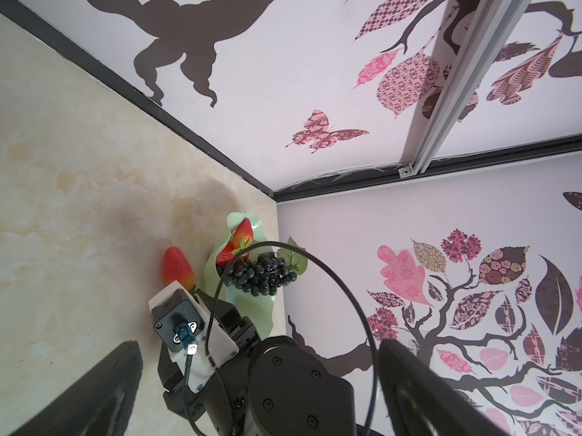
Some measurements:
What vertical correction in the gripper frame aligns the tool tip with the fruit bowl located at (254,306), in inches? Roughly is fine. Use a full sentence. In the gripper frame, the vertical correction needed to align with the fruit bowl located at (254,306) is 11 inches down.
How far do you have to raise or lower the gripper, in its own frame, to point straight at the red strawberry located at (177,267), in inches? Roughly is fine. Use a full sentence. The up/down offset of the red strawberry located at (177,267) from the tool axis, in the gripper's own frame, is 5 inches down.
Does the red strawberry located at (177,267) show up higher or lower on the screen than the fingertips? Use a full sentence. The red strawberry located at (177,267) is higher in the picture.
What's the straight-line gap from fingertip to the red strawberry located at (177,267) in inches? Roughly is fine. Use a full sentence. From the fingertips, the distance to the red strawberry located at (177,267) comes to 10 inches.
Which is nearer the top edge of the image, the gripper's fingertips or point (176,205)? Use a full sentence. Point (176,205) is closer to the top edge than the gripper's fingertips.
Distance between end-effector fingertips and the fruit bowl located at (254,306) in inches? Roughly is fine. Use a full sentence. Distance from the claw tips to the fruit bowl is estimated at 16 inches.
